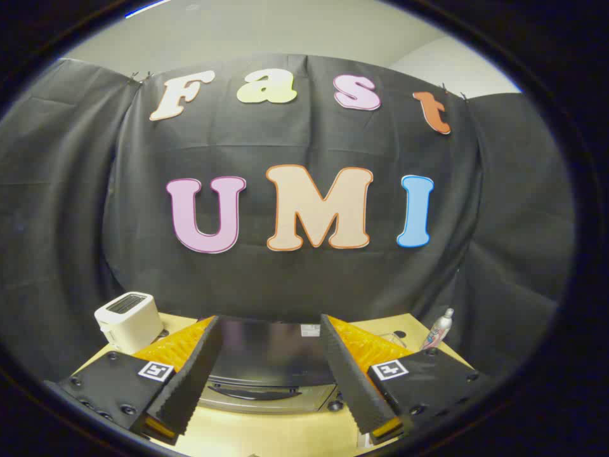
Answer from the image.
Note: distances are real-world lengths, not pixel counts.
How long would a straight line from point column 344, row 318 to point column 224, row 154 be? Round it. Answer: Point column 344, row 318 and point column 224, row 154 are 0.84 m apart.
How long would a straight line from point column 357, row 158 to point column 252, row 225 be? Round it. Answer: Point column 357, row 158 and point column 252, row 225 are 0.45 m apart.
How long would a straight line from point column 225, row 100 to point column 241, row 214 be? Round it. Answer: Point column 225, row 100 and point column 241, row 214 are 0.50 m apart.
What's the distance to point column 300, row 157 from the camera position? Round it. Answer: The distance from the camera to point column 300, row 157 is 0.65 m.
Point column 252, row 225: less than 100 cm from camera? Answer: Yes
